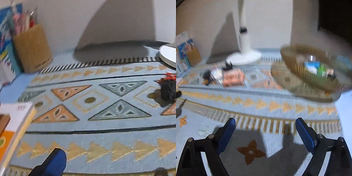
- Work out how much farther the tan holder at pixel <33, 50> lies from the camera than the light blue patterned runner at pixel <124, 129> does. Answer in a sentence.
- That's about 196 mm.
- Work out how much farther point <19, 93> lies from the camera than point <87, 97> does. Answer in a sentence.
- That's about 77 mm.
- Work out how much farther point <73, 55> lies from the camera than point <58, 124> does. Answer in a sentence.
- That's about 218 mm.
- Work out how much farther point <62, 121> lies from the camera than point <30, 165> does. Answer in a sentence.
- That's about 54 mm.
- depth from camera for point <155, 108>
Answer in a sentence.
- I'd estimate 188 mm.
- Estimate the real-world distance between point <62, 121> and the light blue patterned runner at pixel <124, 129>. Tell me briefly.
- About 92 mm, straight-line.
